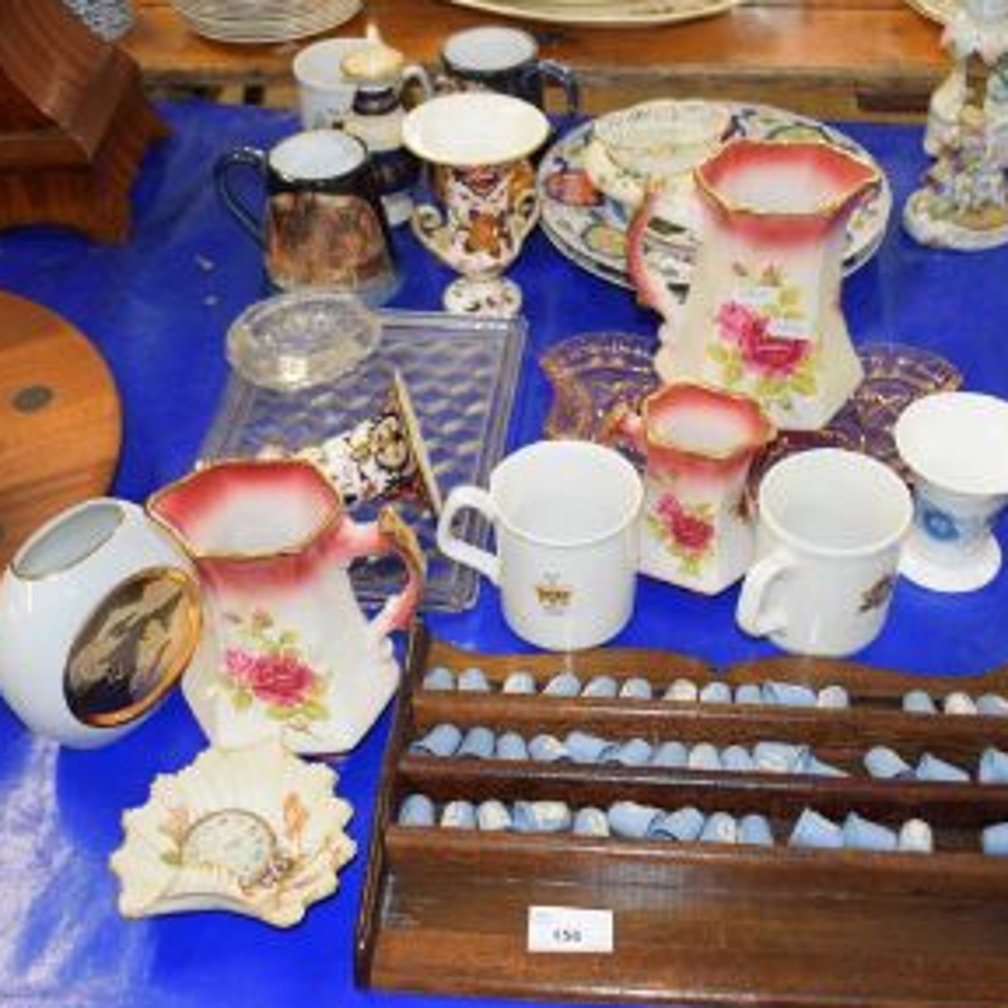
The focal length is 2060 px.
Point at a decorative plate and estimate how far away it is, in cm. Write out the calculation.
Pixel: (631, 379)
Edges: (551, 383), (953, 390)
Apparent size = √((953 - 551)² + (390 - 383)²) = 402 px
Physical size ≈ 24.8 cm
Depth = focal length · physical size / apparent size = 2060 · 24.8 / 402 = 127.1 cm
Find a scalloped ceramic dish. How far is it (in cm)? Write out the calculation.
Pixel: (236, 838)
Edges: (110, 866), (351, 813)
Apparent size = √((351 - 110)² + (866 - 813)²) = 247 px
Physical size ≈ 12.0 cm
Depth = focal length · physical size / apparent size = 2060 · 12.0 / 247 = 100.1 cm
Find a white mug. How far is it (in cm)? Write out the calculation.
Pixel: (558, 540)
Edges: (537, 442), (579, 649)
Apparent size = √((579 - 537)² + (649 - 442)²) = 211 px
Physical size ≈ 11.2 cm
Depth = focal length · physical size / apparent size = 2060 · 11.2 / 211 = 109.3 cm
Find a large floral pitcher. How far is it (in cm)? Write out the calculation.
Pixel: (764, 278)
Edges: (771, 421), (775, 145)
Apparent size = √((775 - 771)² + (421 - 145)²) = 276 px
Physical size ≈ 15.5 cm
Depth = focal length · physical size / apparent size = 2060 · 15.5 / 276 = 115.7 cm
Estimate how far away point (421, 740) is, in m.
1.044
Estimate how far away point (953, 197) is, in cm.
137.9
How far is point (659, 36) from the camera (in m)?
1.650
